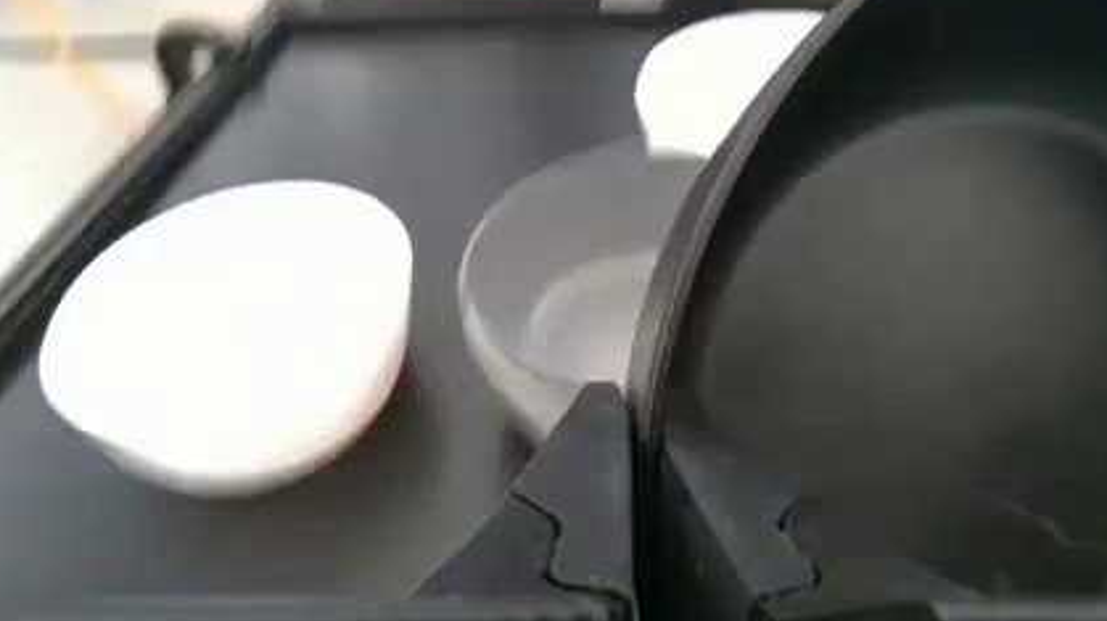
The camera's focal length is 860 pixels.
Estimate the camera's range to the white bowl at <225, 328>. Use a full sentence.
The range from the camera to the white bowl at <225, 328> is 441 mm.
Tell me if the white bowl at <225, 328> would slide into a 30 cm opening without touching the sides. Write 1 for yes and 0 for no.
1
